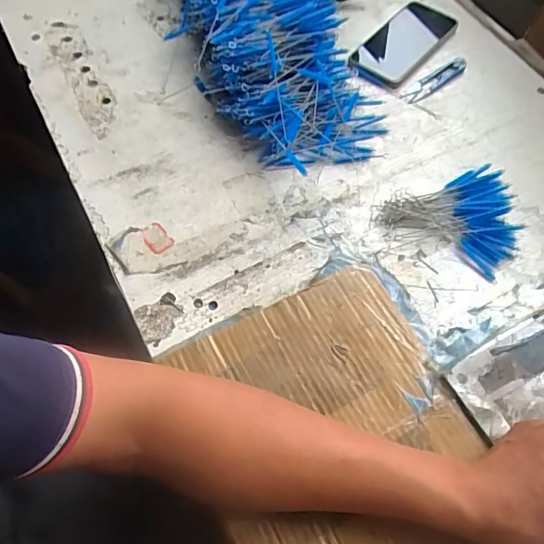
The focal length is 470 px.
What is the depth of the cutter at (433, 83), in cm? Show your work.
Edges: (404, 100), (466, 62)
True size across the view ≈ 9.1 cm
Apparent size = √((466 − 404)² + (100 − 62)²) = 73 px
Depth = focal length × true size ÷ apparent size = 470 × 9.1 ÷ 73 = 58.6 cm
